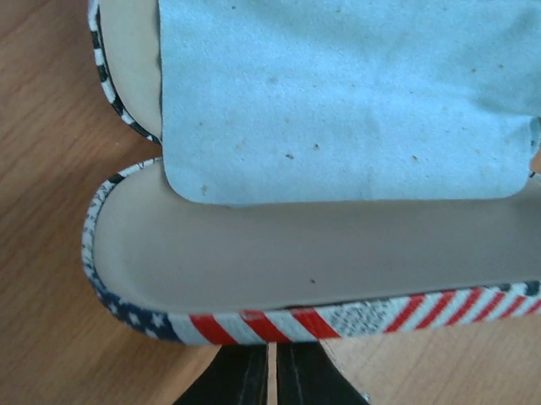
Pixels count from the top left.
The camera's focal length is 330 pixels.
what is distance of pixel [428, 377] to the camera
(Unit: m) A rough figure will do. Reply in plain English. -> Measured from the camera, pixel [428, 377] is 0.13 m away.
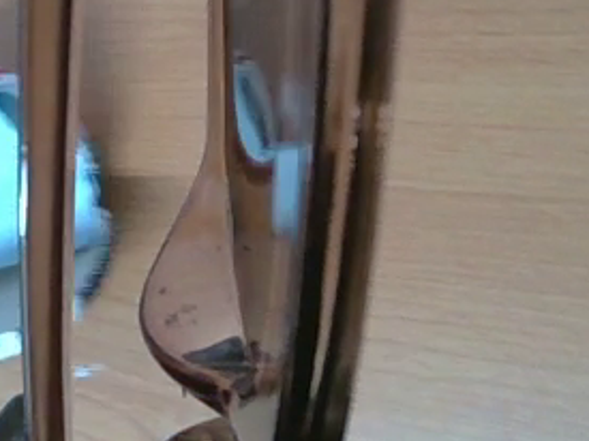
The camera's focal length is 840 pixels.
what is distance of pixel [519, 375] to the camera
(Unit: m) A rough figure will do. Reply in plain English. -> Measured from the camera, pixel [519, 375] is 0.23 m away.
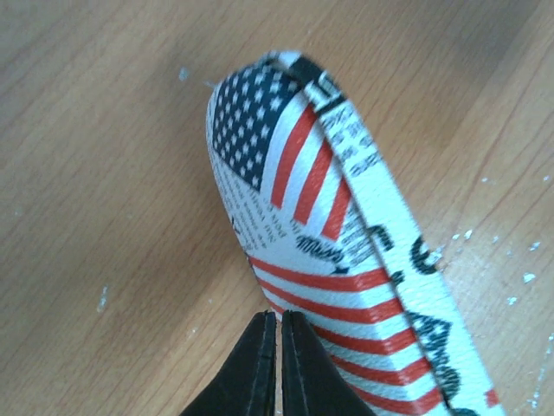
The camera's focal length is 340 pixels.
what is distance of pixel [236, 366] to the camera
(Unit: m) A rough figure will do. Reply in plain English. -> Measured from the camera, pixel [236, 366] is 0.06 m away.
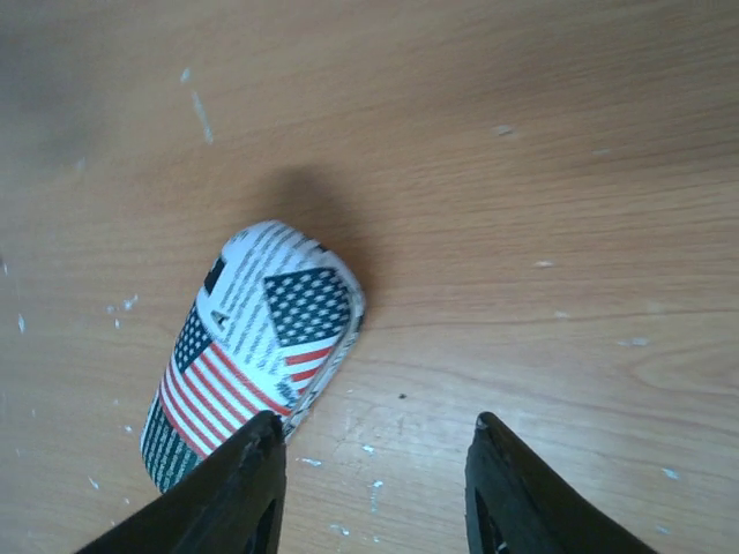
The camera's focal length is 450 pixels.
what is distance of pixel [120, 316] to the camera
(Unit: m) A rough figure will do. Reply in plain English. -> Measured from the camera, pixel [120, 316] is 0.26 m away.
